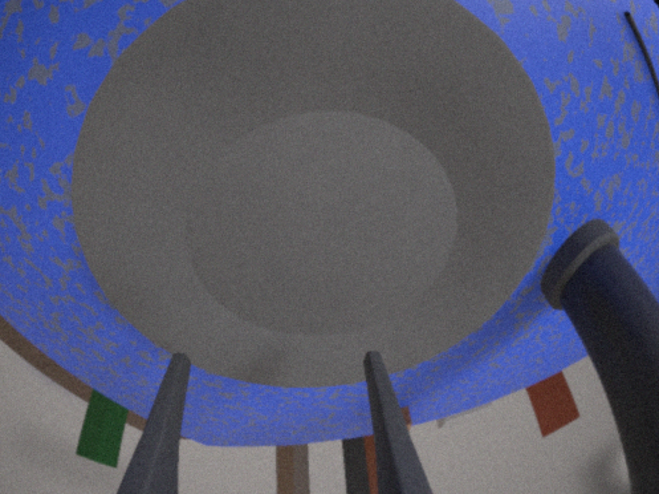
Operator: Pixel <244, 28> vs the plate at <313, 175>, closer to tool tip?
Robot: the plate
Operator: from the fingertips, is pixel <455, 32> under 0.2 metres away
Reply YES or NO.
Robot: YES
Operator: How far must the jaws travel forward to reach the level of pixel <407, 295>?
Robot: around 0.044 metres
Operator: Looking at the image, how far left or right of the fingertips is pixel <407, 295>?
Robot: 0.081 metres right
